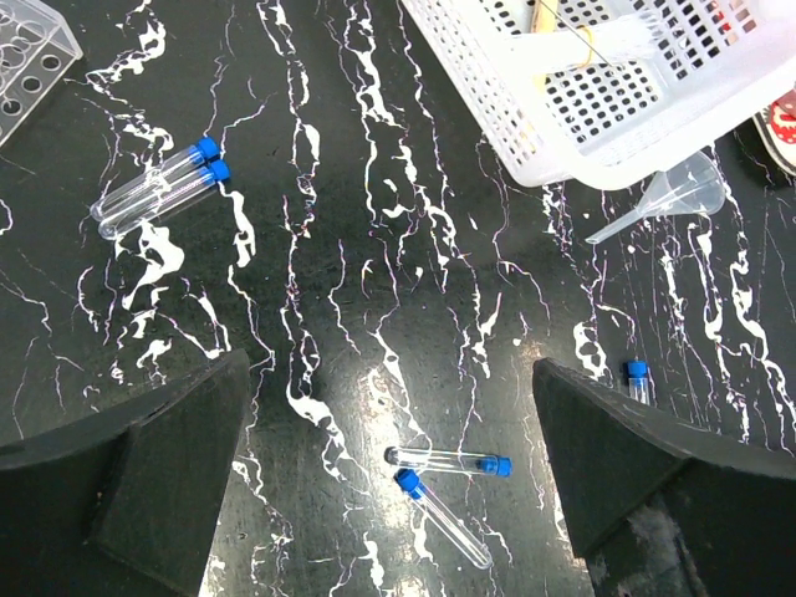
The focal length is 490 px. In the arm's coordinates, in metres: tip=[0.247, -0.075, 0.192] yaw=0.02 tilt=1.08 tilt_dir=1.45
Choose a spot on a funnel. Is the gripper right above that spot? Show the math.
Funnel: pixel (689, 187)
Where the gripper would land: (325, 384)
Offset right in the image ≈ 0.272 m
Offset up in the image ≈ 0.156 m
Image right, in the arm's axes = (cos(yaw), sin(yaw)) = (cos(0.02), sin(0.02)) = (1.000, 0.020)
Image up, in the arm's axes = (-sin(yaw), cos(yaw)) = (-0.020, 1.000)
Move = offset right · image right + offset up · image up = 0.272 · (1.000, 0.020) + 0.156 · (-0.020, 1.000) = (0.269, 0.161) m
New position = tip + move = (0.247, -0.075) + (0.269, 0.161) = (0.516, 0.086) m
Distance to move = √(0.269² + 0.161²) = 0.313 m
Lined up (within 0.02 m)? 0.313 ≥ 0.02, so no
